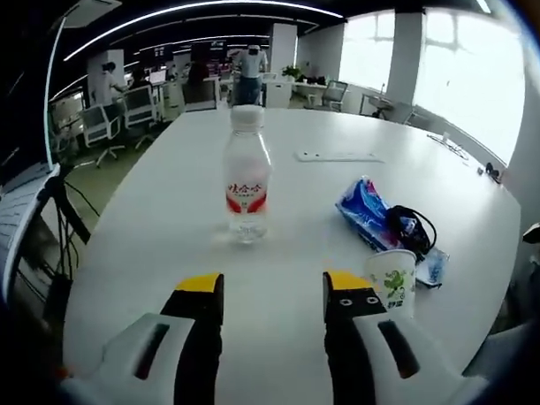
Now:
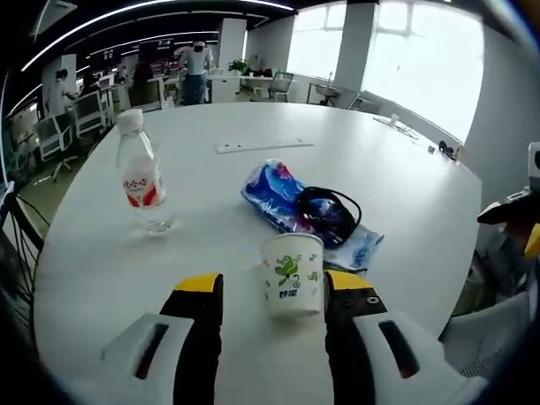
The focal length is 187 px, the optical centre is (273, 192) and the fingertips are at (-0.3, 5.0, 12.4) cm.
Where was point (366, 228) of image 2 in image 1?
[436, 248]
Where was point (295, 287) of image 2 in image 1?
[401, 299]
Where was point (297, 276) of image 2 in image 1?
[403, 288]
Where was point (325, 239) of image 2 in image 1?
[416, 256]
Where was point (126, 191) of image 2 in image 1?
[229, 195]
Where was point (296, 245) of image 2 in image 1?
[402, 261]
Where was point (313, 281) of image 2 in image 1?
[413, 293]
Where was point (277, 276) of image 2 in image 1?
[385, 288]
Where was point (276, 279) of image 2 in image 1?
[385, 292]
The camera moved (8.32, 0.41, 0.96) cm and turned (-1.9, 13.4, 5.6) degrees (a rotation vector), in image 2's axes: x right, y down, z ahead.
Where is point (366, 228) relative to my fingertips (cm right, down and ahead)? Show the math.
Match in image 1: (436, 248)
Lens distortion: too large to triangulate
Depth ≈ 28.1 cm
Right of the camera ≈ 15.4 cm
Down from the camera ≈ 6.0 cm
From the fingertips = (right, down, depth) − fingertips = (15.4, 6.0, 28.1) − (-0.3, 5.0, 12.4) = (15.7, 1.0, 15.7) cm
If I closed now, would that point be between the fingertips? no
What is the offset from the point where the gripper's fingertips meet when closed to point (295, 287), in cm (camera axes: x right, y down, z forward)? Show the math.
Match in image 1: (401, 299)
Lens distortion: too large to triangulate
Depth ≈ 15.3 cm
Right of the camera ≈ 2.0 cm
Down from the camera ≈ 8.6 cm
From the fingertips = (right, down, depth) − fingertips = (2.0, 8.6, 15.3) − (-0.3, 5.0, 12.4) = (2.3, 3.6, 2.9) cm
If I closed now, would that point be between the fingertips? no
